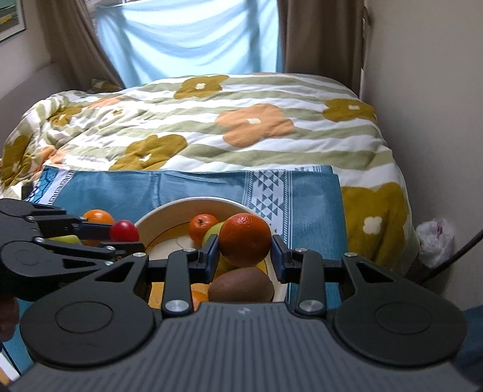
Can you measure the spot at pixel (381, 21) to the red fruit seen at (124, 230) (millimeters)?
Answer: Around 1285 millimeters, point to point.
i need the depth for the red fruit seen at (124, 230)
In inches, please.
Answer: Roughly 8.0 inches from the viewpoint.
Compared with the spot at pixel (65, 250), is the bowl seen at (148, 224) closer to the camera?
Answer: no
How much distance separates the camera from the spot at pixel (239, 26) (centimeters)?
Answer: That's 116.8 centimeters.
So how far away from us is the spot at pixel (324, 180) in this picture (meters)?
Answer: Somewhere near 0.329 meters.
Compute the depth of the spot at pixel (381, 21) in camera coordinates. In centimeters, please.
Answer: The depth is 70.2 centimeters.
